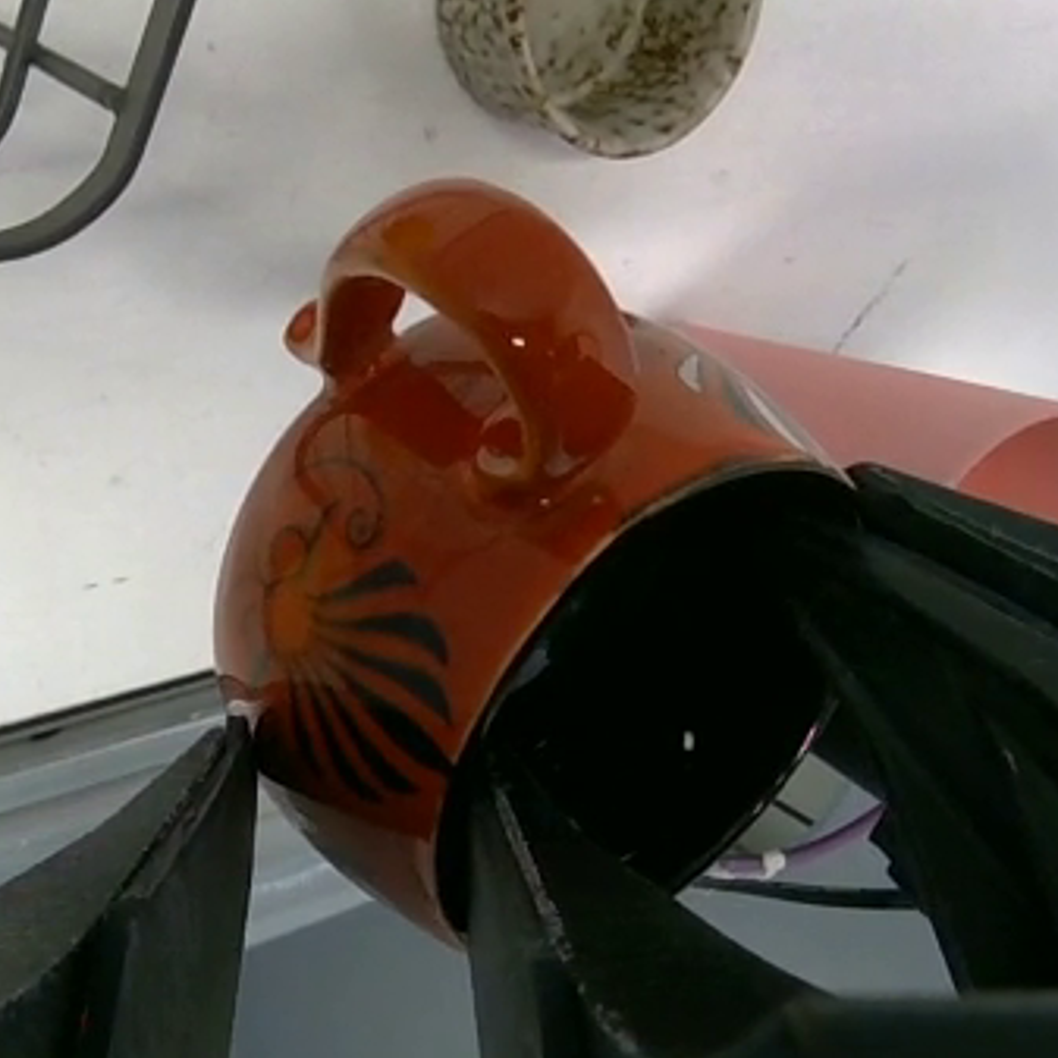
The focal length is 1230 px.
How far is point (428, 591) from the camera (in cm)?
12.7
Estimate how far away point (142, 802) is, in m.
0.117
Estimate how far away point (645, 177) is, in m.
0.345
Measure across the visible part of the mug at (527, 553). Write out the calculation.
True size: about 7.2 cm
Endpoints: (301, 829), (696, 348)
Size in pixels = sqrt((696 - 301)^2 + (829 - 348)^2) = 622 px
